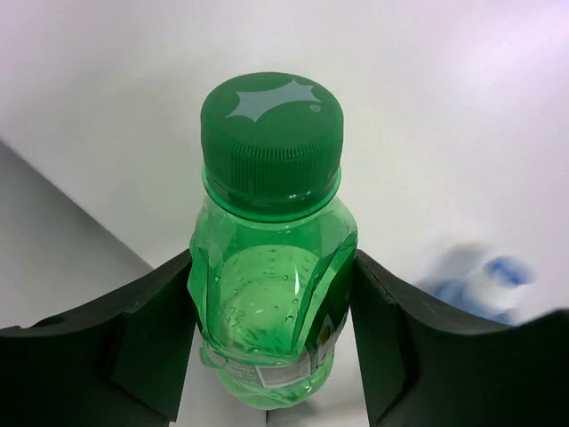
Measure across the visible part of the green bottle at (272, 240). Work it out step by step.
Real size ≈ 5.4 cm
Edge pixels: (193, 234), (355, 248)
Apparent size = sqrt((355 - 193)^2 + (248 - 234)^2) = 163 px
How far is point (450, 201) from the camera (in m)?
0.232
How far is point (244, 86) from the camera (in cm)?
9.6
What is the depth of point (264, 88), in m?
0.096
